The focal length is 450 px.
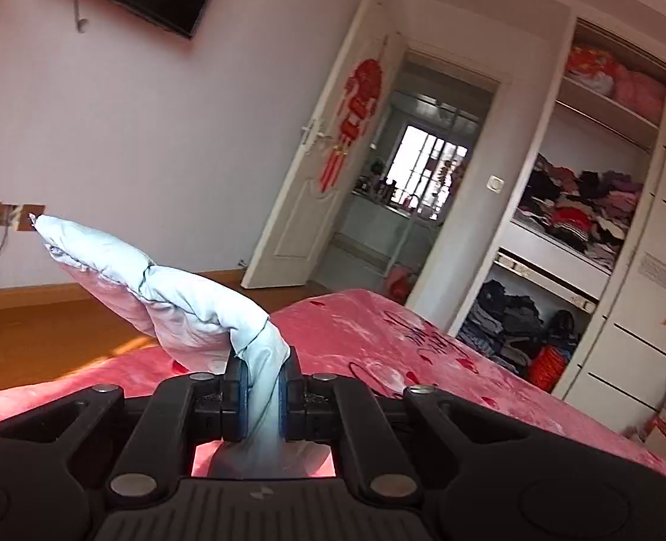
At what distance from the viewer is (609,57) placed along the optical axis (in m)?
1.970

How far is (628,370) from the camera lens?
1992 millimetres

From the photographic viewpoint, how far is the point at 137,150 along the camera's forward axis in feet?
4.291

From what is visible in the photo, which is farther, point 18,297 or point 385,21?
point 385,21

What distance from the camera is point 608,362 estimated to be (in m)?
2.035

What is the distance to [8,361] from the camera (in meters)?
0.952

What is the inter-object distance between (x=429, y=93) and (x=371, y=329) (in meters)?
2.610

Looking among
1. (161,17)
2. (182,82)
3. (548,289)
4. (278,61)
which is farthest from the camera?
(548,289)

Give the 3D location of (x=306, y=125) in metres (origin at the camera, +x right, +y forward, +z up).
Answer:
(-0.122, 2.189, 0.733)

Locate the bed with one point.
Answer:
(411, 349)

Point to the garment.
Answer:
(172, 301)

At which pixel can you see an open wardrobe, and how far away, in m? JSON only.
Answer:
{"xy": [578, 229], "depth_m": 2.159}

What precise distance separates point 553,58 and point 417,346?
2.189 metres

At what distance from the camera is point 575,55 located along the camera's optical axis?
2.014 meters

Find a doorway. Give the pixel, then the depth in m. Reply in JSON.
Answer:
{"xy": [417, 205], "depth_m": 3.331}

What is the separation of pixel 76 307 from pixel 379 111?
213.6 cm

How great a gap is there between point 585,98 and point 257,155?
1.837 meters

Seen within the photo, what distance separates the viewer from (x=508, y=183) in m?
2.313

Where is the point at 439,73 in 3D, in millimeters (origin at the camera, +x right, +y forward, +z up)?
(791, 2899, 1371)

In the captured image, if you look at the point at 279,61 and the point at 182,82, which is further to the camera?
the point at 279,61

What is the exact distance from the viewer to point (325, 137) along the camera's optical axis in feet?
7.576
